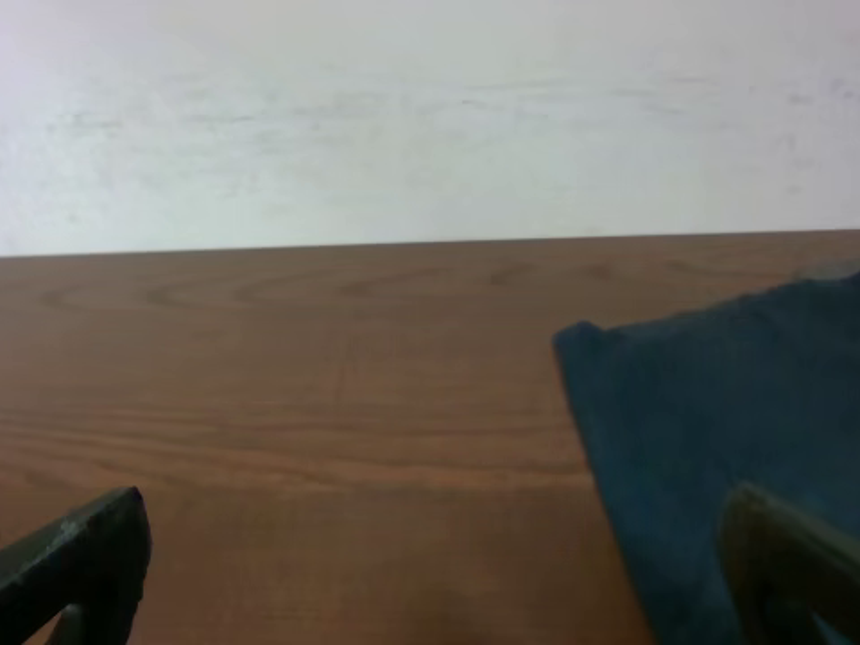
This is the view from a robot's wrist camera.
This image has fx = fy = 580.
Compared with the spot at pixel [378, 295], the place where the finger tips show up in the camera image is lower.
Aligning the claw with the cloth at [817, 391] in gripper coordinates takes 243 mm to the right and 120 mm down.
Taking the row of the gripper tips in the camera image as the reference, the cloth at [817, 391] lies above it.
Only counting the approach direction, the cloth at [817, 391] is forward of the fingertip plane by 241 mm.
